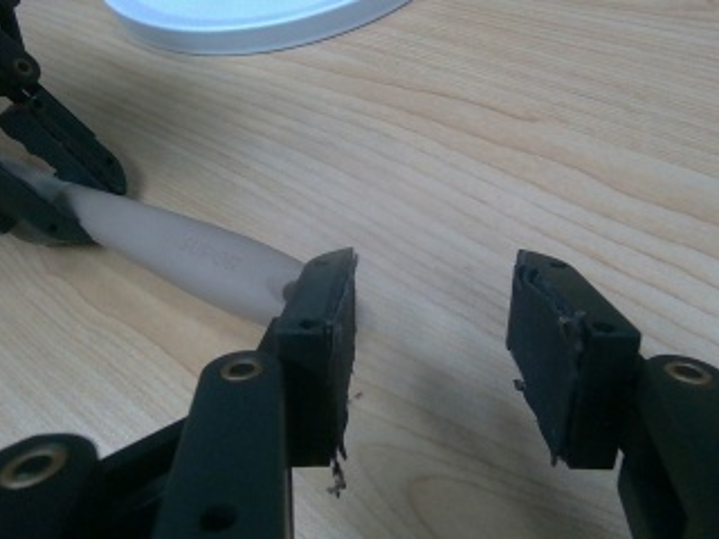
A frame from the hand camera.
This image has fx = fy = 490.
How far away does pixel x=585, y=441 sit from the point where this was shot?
2.9 in
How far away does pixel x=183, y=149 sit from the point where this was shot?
7.9 in
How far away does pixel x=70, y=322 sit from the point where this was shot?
6.4 in
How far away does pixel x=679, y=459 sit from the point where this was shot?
2.1 in
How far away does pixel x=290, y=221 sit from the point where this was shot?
6.7 in
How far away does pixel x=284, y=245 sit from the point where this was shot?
6.5 in
